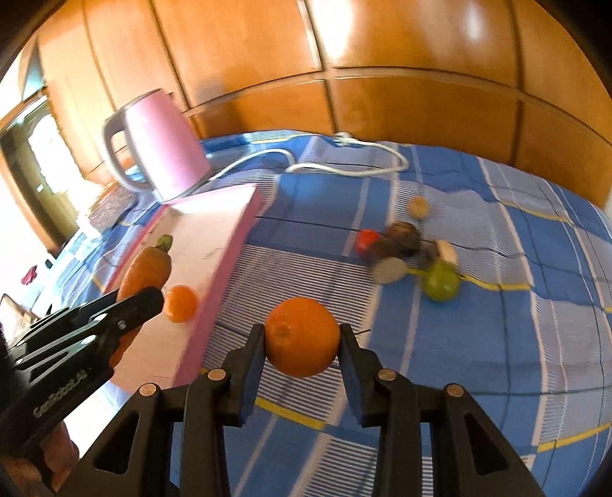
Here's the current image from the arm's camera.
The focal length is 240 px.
1. I need the width of the orange. Report lengths in millimetres.
35 millimetres
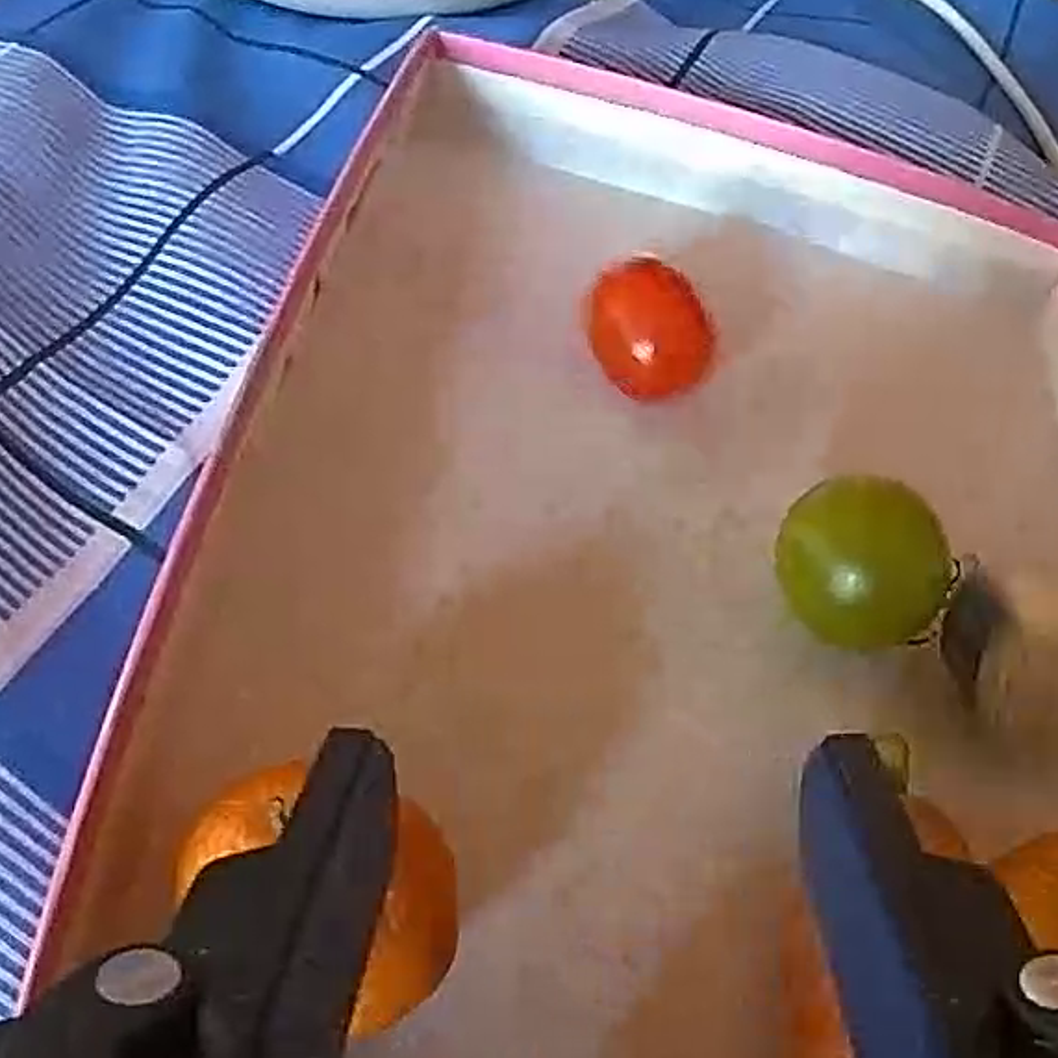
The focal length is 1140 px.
2. I need the width of the red tomato near (651, 328). Report lengths in millimetres.
26 millimetres
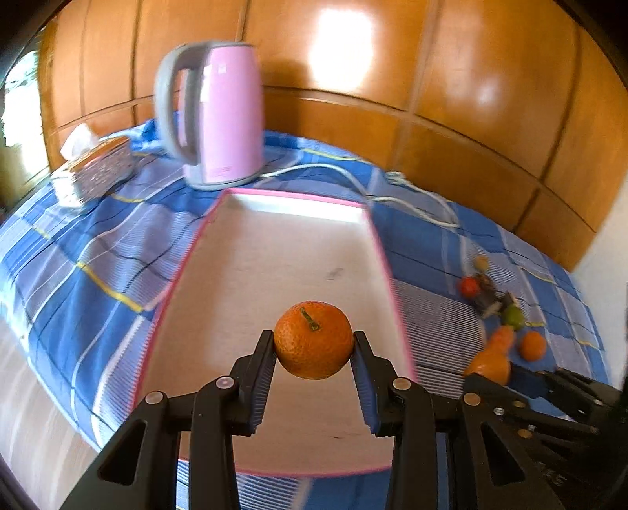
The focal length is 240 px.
3. I need the width of the mandarin. Report lengths in millimetres.
37 millimetres
